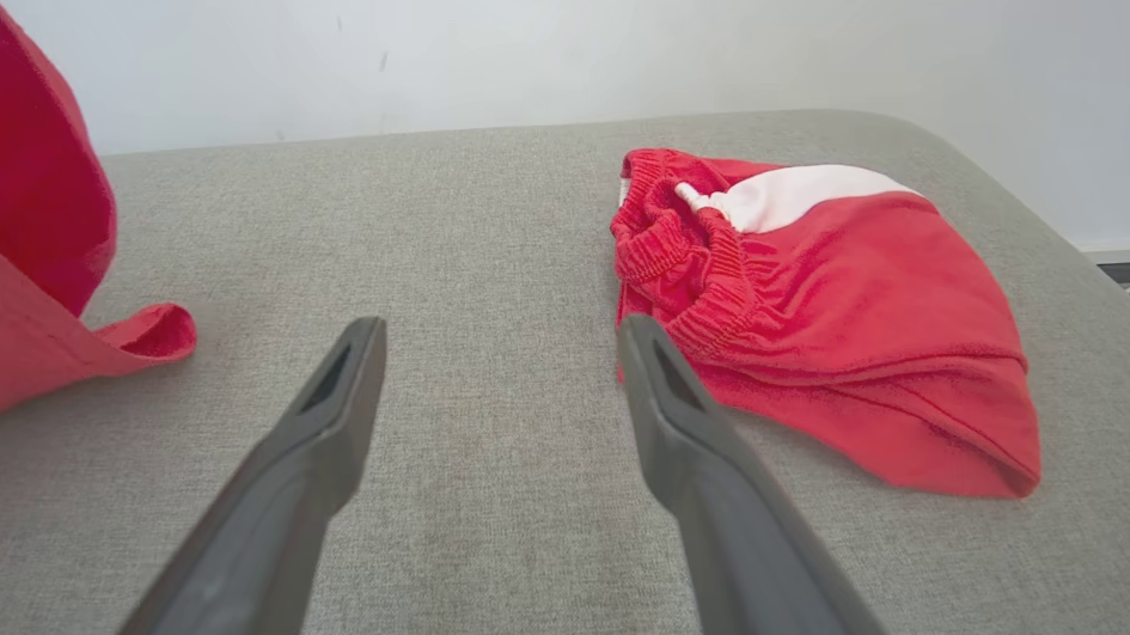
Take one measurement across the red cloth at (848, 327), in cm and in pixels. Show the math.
Actual size ≈ 14.6 cm
Opposite edges: (622, 283), (1026, 362)
Size in pixels = √((1026 − 622)² + (362 − 283)²) = 412 px
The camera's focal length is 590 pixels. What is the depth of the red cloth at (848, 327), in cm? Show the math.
Depth = focal length × actual size / size in pixels = 590 × 14.6 / 412 = 20.9 cm
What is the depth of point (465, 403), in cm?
22.7
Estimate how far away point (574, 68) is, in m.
0.544
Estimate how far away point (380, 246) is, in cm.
30.1
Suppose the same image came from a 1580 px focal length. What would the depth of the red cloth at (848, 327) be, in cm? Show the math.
Depth = focal length × actual size / size in pixels = 1580 × 14.6 / 412 = 56.0 cm
